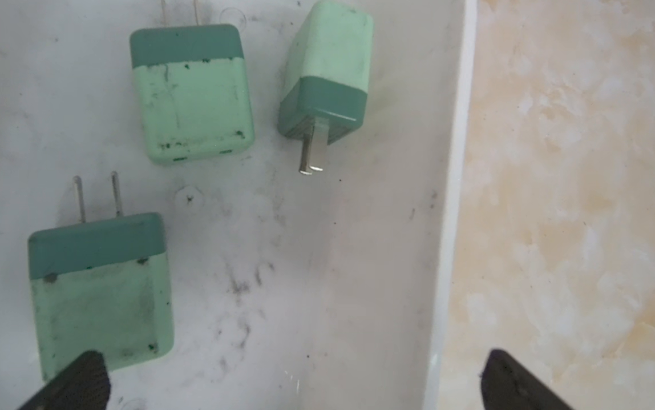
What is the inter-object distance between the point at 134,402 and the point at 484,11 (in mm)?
246

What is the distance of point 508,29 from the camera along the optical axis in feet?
0.72

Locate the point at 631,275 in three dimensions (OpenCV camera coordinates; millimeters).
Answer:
(174, 36, 241)

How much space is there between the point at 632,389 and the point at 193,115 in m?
0.27

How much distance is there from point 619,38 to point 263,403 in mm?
290

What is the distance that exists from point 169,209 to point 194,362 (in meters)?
0.06

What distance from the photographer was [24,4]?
0.13 metres

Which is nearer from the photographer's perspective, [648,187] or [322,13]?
[322,13]

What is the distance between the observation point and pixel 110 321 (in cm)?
12.2

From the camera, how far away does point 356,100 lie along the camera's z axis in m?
0.14

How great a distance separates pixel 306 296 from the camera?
173 millimetres

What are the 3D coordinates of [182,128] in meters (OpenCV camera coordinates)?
(-0.052, -0.026, 0.131)

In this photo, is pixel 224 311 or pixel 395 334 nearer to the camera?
pixel 395 334

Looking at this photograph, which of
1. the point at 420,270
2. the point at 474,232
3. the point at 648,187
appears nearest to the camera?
the point at 420,270

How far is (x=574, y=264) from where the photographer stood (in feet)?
0.75

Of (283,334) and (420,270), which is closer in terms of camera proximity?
(420,270)

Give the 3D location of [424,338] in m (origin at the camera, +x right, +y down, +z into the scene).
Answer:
(0.028, 0.036, 0.121)

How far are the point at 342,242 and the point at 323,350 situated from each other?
43 mm

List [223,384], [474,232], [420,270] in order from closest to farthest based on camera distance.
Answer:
[420,270], [223,384], [474,232]

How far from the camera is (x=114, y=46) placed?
14.7 cm

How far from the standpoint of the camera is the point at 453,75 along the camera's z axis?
13.0 centimetres

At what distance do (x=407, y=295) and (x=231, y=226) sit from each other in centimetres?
7.6

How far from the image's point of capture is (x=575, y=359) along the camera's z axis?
8.81 inches
